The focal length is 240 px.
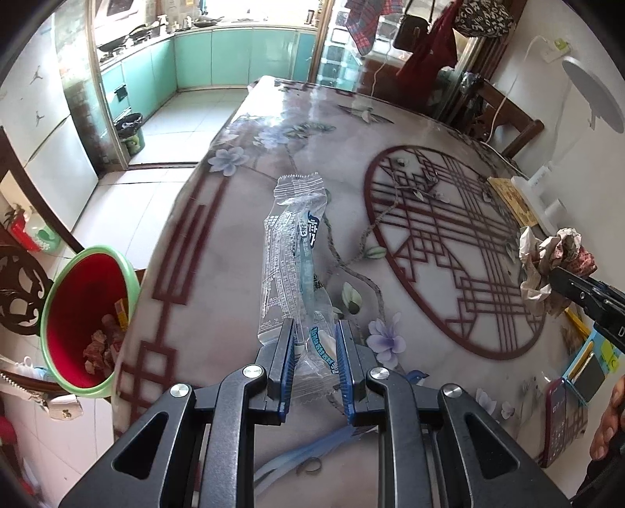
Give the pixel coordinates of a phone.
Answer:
(557, 414)

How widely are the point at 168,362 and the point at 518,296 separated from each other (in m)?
0.48

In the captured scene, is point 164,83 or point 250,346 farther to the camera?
point 164,83

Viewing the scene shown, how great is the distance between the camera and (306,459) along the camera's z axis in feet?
0.52

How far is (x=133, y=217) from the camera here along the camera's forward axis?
108.1 cm

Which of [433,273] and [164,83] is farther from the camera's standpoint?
[164,83]

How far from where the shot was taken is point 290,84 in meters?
0.48

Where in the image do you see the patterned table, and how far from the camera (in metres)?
[242,274], 0.233 metres

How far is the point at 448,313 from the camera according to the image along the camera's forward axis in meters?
0.25

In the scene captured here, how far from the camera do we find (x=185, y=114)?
1.65m

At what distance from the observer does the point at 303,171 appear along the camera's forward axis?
319mm

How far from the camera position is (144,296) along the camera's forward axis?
201 millimetres

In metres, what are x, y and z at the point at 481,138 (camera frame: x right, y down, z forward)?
(0.694, -0.516, 0.707)

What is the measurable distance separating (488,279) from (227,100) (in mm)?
2482

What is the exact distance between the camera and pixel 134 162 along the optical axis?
1.29 metres

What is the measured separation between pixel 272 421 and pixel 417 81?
119.0 cm

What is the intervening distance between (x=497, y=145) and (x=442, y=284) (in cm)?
84.3

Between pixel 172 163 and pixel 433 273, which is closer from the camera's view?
pixel 433 273

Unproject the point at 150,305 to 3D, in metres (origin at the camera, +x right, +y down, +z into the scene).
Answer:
(-0.161, 0.042, 0.198)
